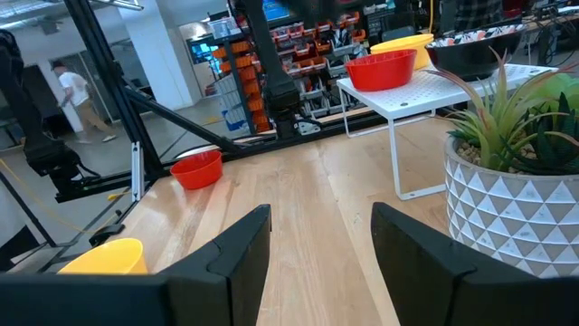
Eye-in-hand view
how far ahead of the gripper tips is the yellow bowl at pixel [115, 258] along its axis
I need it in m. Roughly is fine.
0.24 m
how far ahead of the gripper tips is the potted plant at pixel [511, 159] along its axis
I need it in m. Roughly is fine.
0.11 m
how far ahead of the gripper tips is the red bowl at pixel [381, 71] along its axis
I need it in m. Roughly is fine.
0.39 m
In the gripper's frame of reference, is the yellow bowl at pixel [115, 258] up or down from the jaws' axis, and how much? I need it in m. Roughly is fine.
0.21 m down
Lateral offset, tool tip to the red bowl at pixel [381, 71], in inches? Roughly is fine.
5 in to the right
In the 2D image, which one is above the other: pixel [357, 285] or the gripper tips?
the gripper tips
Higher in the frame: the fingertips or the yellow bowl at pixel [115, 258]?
the fingertips
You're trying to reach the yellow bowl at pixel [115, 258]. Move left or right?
left
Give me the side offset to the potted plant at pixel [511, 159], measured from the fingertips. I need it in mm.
158 mm to the right
